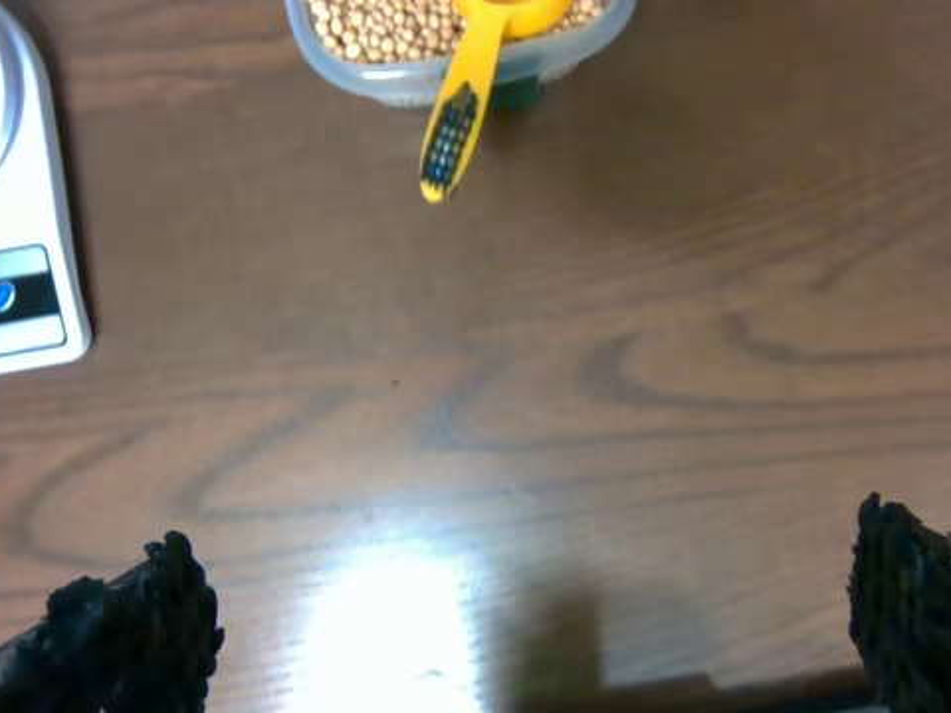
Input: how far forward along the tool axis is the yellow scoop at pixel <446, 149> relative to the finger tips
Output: Looks like 20.6 centimetres.
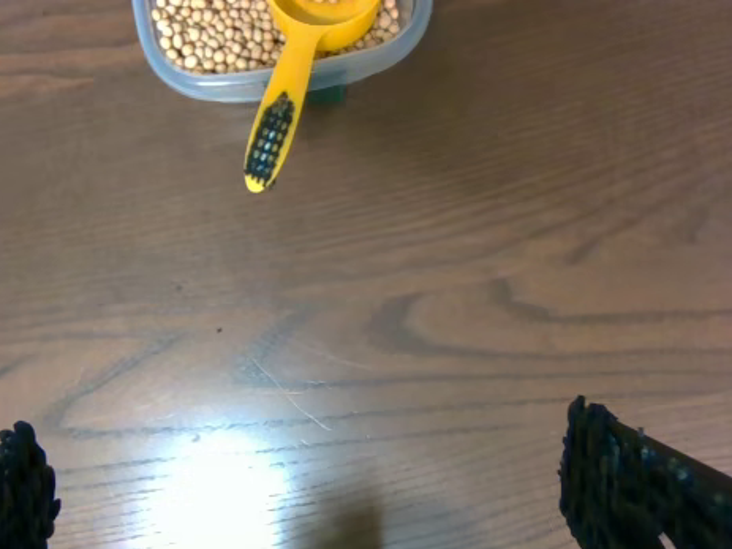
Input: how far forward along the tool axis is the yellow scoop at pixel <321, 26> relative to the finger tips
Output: Looks like 22.6 centimetres.
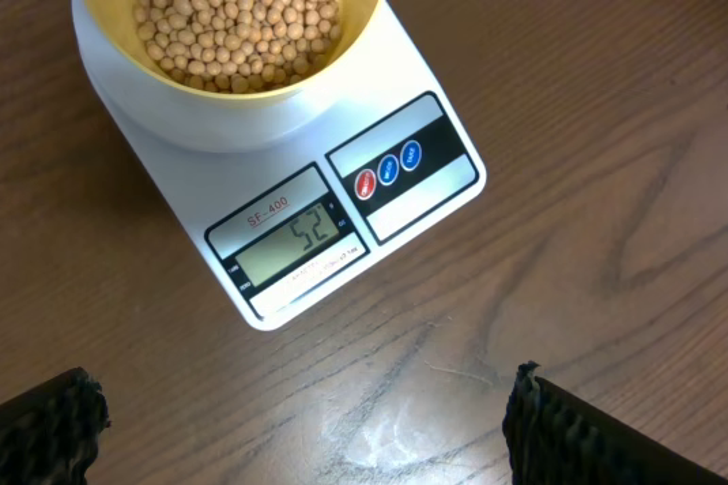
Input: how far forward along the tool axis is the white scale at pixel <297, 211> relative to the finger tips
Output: Looks like 13.7 centimetres.
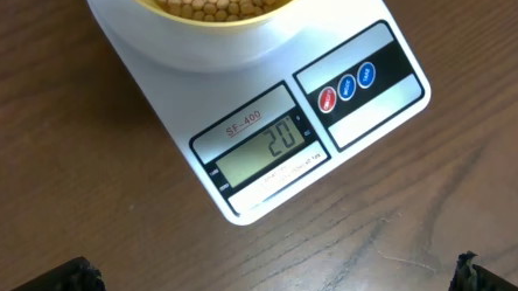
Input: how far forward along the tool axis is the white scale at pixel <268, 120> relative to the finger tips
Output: Looks like 13.9 centimetres.
